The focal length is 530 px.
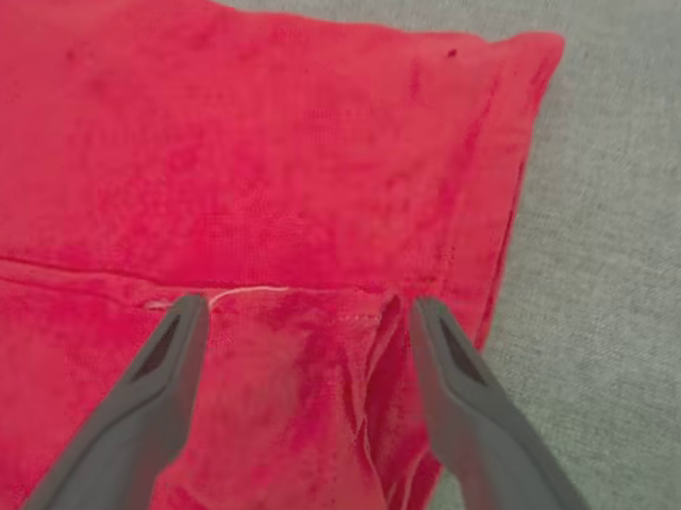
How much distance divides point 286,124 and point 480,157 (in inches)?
2.59

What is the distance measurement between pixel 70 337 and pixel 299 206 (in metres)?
0.080

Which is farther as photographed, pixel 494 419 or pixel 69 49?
pixel 69 49

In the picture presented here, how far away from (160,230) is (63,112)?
0.071 m

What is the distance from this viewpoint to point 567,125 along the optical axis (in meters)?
0.178

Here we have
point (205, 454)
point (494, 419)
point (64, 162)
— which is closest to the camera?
point (494, 419)

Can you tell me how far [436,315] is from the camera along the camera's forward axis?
0.102m

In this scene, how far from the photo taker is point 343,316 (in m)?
0.146

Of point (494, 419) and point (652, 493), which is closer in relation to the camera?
point (494, 419)

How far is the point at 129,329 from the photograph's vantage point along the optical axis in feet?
0.499

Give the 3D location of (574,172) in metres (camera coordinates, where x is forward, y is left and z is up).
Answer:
(0.171, -0.074, 0.026)

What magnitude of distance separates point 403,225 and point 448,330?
6.9 cm

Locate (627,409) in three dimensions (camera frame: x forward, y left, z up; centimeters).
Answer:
(14.7, -7.6, -4.1)

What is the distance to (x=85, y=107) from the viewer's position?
0.633ft

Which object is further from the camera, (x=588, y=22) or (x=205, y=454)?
(x=588, y=22)

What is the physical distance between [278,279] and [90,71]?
12.1cm

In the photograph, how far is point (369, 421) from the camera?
13.8 cm

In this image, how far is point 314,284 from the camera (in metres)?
0.158

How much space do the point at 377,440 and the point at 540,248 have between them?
0.075m

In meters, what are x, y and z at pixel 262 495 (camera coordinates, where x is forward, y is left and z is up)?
(0.132, 0.019, -0.059)

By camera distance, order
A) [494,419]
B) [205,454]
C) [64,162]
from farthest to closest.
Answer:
[64,162], [205,454], [494,419]

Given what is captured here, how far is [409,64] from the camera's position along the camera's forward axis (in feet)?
0.588

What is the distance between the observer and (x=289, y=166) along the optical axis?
175 millimetres
